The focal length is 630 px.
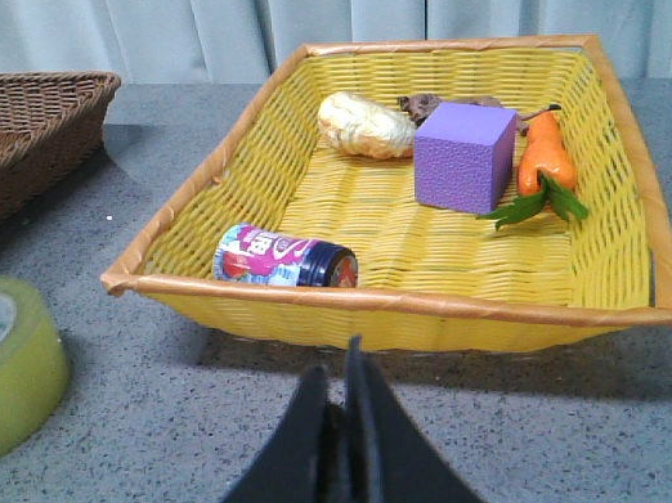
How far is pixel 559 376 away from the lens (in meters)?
0.344

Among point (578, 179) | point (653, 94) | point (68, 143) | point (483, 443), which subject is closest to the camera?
point (483, 443)

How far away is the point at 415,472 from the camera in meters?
0.078

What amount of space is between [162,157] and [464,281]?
357mm

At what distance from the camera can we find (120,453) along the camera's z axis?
0.328 m

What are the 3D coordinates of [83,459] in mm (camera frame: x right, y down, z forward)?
(-129, 106, 327)

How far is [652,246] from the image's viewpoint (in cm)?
32.8

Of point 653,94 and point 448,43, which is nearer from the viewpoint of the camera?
point 448,43

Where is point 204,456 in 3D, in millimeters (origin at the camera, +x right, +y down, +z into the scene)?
(-66, 102, 321)

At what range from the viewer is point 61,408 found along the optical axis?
35.9 cm

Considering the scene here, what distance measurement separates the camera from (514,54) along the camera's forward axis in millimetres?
589

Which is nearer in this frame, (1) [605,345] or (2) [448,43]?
(1) [605,345]

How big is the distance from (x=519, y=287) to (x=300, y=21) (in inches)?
19.24

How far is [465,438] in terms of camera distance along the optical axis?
316mm

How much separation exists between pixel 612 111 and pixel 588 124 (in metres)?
0.031

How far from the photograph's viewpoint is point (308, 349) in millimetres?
378

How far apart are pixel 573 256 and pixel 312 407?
1.158ft

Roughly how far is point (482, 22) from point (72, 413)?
23.13 inches

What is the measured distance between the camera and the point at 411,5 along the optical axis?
70.7cm

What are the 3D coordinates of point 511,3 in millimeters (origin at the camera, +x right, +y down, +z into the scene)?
(190, -268, 685)

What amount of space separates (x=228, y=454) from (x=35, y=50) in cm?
75.8

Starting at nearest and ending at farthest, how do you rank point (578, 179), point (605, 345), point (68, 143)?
point (605, 345), point (578, 179), point (68, 143)

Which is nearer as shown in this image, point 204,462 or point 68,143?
point 204,462
